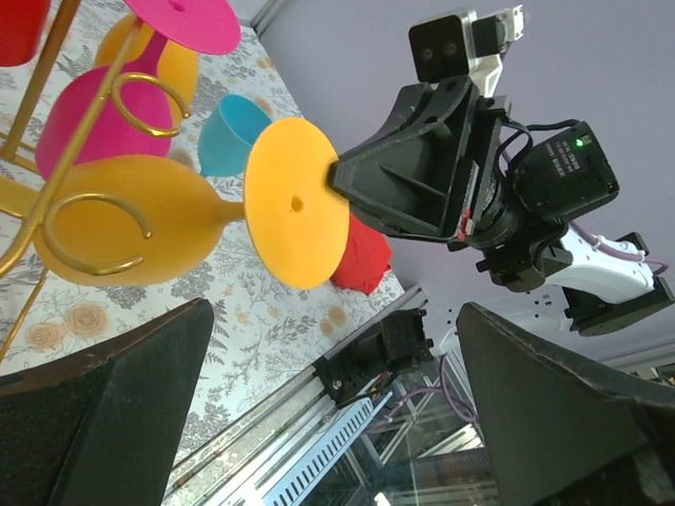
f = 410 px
Input: Starting from the centre of the picture, which direction leads away from the blue bowl @ (226, 148), right or left?
Output: Right.
Input: Where would you grab the blue bowl @ (226, 148), its right or left side, to pull it out toward the nearest side edge of the image?
Output: Left.
